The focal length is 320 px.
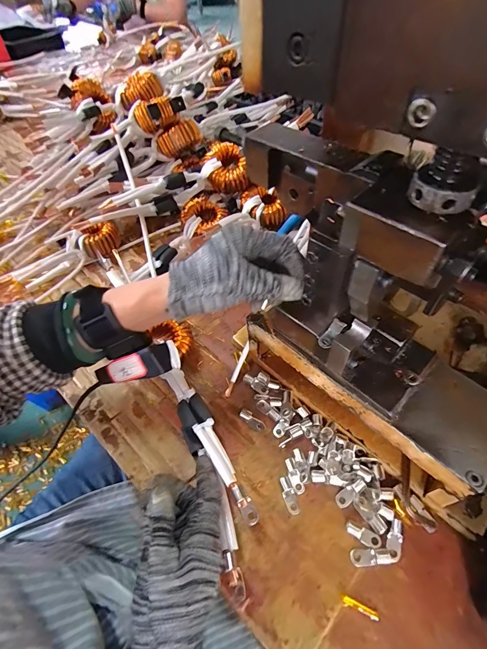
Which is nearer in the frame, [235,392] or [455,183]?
[455,183]

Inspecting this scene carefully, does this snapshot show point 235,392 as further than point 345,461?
Yes

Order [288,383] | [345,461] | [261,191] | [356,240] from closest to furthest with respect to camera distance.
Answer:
[356,240], [345,461], [288,383], [261,191]

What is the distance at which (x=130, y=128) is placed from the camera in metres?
0.519

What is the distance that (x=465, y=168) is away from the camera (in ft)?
0.480

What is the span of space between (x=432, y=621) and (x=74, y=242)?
0.607 m

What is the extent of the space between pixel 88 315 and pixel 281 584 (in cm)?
28.4

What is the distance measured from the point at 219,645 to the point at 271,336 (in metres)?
0.404

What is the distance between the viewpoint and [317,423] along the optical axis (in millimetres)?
346

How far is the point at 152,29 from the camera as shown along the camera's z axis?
1229mm

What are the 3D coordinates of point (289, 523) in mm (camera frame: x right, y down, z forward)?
(43, 187, 300)

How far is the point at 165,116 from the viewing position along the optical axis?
517 millimetres

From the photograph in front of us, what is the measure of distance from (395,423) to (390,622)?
0.155 meters

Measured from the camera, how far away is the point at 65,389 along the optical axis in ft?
1.287

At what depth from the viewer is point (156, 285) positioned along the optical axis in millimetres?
269

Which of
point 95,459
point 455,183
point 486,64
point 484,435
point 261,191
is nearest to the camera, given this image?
point 486,64

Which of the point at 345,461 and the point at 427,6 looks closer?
the point at 427,6

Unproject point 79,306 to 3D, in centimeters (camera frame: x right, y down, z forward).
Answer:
(-14.5, -1.6, 28.2)

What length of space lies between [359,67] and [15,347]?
30.5 cm

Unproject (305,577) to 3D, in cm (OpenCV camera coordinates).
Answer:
(5.3, 21.8, 27.5)

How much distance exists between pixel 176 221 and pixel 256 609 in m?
0.532

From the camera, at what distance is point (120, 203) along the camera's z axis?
45.4 cm

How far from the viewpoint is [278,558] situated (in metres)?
0.284
